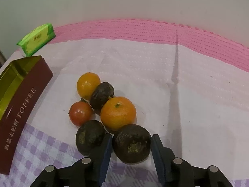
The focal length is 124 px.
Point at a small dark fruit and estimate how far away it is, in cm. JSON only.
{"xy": [101, 95], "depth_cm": 14.4}
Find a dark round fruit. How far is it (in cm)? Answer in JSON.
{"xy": [132, 143], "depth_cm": 10.9}
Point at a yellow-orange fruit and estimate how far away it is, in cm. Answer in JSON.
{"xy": [87, 85], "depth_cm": 15.6}
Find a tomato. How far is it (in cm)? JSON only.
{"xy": [80, 113], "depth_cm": 13.7}
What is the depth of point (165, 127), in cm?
14.7
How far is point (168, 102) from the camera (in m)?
0.165
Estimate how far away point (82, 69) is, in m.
0.216
